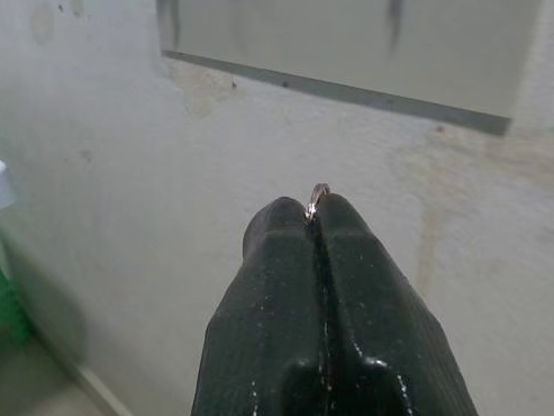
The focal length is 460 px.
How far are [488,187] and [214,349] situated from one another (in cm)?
24.1

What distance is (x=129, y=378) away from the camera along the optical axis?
0.84m

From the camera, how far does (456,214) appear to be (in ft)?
0.92

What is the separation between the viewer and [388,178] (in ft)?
1.00

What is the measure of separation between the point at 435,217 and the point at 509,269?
0.168 ft

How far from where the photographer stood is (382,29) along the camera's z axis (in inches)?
10.35

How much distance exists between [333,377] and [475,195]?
0.771 feet

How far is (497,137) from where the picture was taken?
0.812 ft

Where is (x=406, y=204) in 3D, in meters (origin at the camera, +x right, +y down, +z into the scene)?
(0.085, -0.003, 0.303)

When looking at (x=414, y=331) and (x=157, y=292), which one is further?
(x=157, y=292)

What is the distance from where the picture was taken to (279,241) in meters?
0.07

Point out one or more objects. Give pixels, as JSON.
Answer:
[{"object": "key ring", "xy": [317, 196]}]

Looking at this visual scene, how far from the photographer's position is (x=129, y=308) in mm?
725

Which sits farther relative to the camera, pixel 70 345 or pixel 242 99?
pixel 70 345

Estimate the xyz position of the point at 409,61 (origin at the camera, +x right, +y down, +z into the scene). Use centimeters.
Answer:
(7.6, -8.5, 26.0)

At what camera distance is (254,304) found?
6.4 centimetres

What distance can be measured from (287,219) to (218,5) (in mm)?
306

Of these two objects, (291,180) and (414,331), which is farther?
(291,180)
